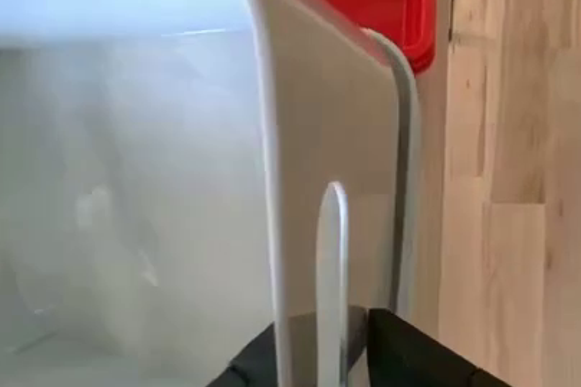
The remaining forward travel before the fingers are even with the grey-white basket at x=98, y=203 is 10.1 centimetres.
Relative to my fingers, the grey-white basket at x=98, y=203 is on my left.
